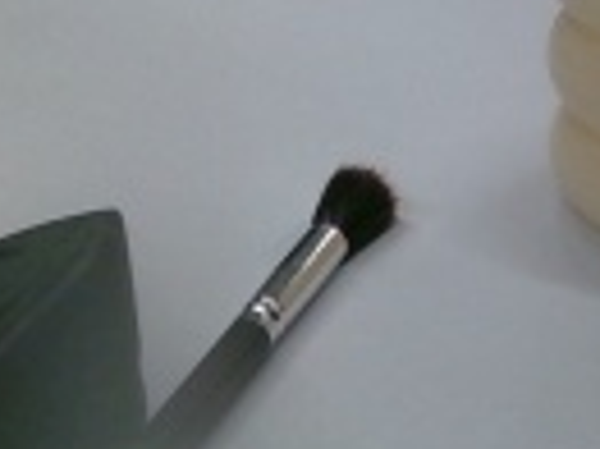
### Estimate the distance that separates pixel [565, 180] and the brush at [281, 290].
About 9.6cm.

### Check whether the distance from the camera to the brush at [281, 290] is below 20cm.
Nope.

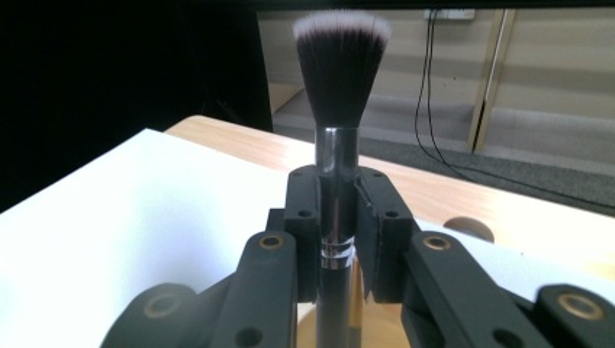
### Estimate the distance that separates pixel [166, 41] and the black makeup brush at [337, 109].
About 145.1cm.

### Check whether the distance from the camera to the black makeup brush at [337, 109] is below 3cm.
Nope.

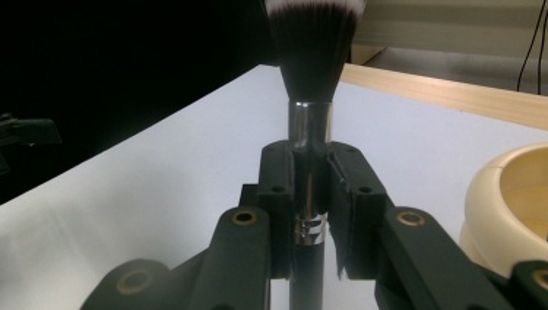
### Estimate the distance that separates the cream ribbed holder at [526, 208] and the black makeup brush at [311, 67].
About 20.0cm.

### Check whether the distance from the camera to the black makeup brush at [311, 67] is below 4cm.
Nope.

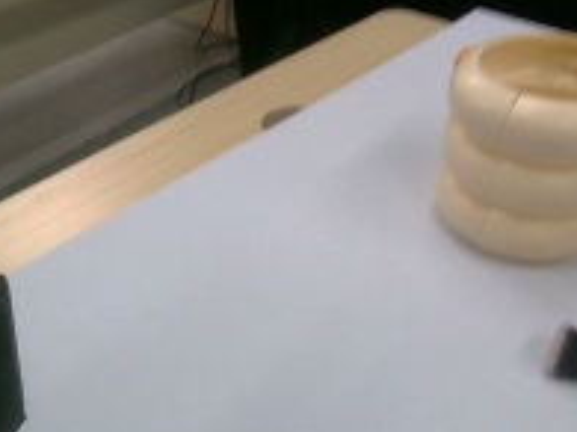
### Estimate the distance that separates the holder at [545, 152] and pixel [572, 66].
About 7.6cm.

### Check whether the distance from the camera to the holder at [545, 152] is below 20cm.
Nope.

